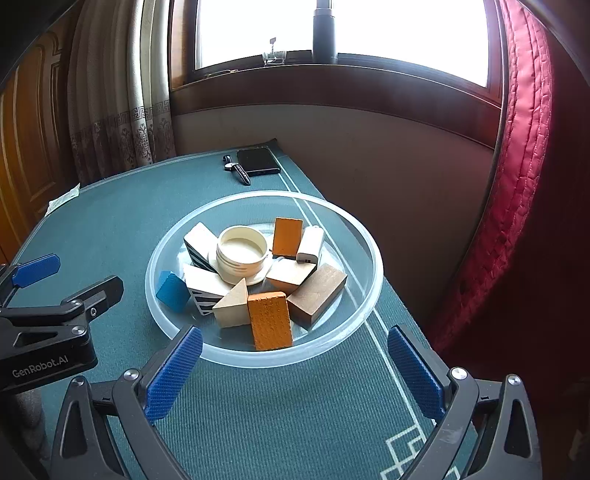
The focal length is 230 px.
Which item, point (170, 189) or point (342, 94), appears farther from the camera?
point (342, 94)

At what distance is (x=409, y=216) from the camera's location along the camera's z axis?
54.9cm

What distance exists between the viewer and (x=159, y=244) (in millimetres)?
210

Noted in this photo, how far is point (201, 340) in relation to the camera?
10.8 centimetres

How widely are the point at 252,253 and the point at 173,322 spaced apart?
0.325 ft

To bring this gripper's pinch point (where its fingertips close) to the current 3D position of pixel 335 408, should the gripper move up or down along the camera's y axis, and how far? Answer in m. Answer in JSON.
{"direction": "down", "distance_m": 0.068}

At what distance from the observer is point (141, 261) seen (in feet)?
0.78

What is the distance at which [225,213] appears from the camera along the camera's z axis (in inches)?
10.80

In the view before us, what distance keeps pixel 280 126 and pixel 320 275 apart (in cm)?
51.3

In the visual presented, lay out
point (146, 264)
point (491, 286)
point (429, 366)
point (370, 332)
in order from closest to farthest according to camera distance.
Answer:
1. point (429, 366)
2. point (370, 332)
3. point (146, 264)
4. point (491, 286)

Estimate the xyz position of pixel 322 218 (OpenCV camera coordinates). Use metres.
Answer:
(0.033, -0.053, 0.285)

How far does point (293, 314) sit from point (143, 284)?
0.17 metres

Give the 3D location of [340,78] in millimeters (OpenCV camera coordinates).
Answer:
(104, -427, 403)

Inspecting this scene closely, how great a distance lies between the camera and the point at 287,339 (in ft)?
0.55

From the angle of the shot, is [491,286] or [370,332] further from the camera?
[491,286]

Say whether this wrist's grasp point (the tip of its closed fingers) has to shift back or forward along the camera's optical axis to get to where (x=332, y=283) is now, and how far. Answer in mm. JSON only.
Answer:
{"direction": "forward", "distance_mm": 74}

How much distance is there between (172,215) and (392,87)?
52.3 centimetres

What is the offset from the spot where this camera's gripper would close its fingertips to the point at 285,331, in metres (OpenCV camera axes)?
(-0.009, 0.018, 0.039)

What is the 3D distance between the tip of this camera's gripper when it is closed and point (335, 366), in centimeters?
6.1

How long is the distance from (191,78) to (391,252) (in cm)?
95.1

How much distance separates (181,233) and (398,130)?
0.50m

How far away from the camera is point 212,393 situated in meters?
0.14

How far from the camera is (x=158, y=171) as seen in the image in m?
0.46

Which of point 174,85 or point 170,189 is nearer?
point 170,189

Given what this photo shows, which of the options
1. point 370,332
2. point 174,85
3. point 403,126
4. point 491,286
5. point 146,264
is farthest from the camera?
point 174,85

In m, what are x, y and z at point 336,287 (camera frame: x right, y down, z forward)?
(0.035, 0.025, 0.199)

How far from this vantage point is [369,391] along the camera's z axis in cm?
14.3
